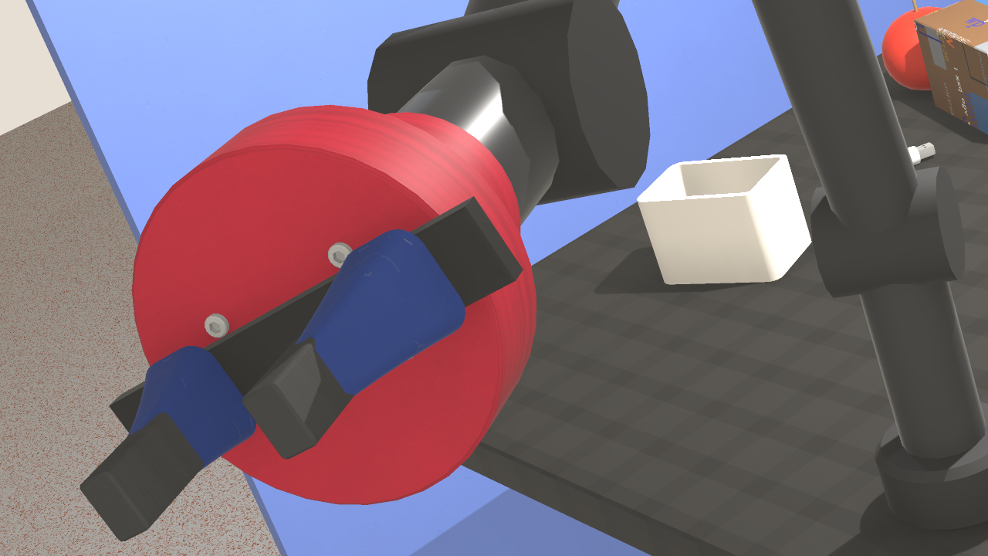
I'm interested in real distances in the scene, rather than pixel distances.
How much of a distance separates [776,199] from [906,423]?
33.3 cm

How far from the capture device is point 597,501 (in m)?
0.970

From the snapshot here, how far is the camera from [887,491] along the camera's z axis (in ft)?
2.770

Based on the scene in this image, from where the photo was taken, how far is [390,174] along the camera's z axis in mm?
323

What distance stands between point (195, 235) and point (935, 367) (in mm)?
535

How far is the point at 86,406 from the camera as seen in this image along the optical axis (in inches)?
121.39

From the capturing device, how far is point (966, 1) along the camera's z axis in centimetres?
128.2

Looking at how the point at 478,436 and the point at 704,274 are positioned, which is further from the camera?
the point at 704,274

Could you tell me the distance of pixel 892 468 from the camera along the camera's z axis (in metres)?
0.832

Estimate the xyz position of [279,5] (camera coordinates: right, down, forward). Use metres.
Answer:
(-0.182, -0.231, 1.459)

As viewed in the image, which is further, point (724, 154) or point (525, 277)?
point (724, 154)

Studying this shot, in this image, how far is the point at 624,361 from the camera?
1.107 meters

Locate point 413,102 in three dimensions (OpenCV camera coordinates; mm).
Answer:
(-19, -42, 411)

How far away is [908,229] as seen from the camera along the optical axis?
768 millimetres

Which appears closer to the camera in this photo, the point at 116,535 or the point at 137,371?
the point at 116,535

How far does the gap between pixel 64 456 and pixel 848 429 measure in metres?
2.186

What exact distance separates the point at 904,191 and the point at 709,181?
43.3 centimetres
